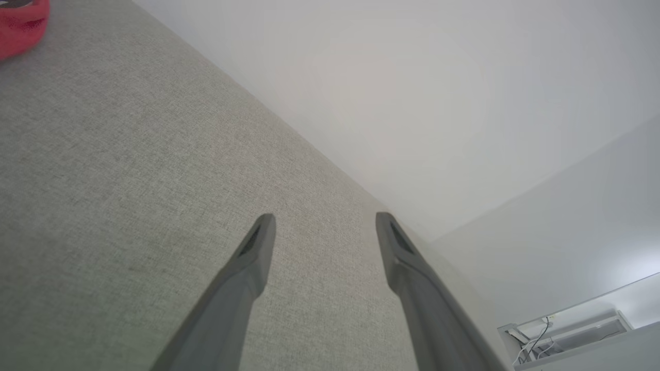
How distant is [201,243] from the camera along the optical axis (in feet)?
0.55

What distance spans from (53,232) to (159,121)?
0.364 feet

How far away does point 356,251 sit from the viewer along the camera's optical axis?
271 mm

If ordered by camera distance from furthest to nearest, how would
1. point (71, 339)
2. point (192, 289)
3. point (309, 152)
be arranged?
point (309, 152) → point (192, 289) → point (71, 339)

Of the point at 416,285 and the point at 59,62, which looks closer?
the point at 416,285

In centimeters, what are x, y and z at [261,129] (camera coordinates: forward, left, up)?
(29.7, 7.9, 5.8)

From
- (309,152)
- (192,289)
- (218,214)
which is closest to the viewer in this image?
(192,289)

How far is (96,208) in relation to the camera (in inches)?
5.47

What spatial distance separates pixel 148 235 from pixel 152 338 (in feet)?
0.19

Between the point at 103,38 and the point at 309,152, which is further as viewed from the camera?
the point at 309,152

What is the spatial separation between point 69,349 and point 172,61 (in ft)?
0.87

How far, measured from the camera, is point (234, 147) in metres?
0.24

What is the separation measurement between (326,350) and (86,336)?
0.14 metres

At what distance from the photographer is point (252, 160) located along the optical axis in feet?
0.82

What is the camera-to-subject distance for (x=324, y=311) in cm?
20.1

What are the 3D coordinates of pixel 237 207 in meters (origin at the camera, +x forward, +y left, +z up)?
(0.205, 0.074, -0.024)

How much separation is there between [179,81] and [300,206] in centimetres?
17.7

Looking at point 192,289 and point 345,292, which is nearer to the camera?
point 192,289

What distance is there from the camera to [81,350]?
106mm

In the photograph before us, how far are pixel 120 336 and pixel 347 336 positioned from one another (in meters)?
0.15

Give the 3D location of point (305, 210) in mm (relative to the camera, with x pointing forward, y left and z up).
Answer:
(257, 23, -33)

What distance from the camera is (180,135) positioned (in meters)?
0.21

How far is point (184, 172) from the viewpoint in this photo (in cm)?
19.1
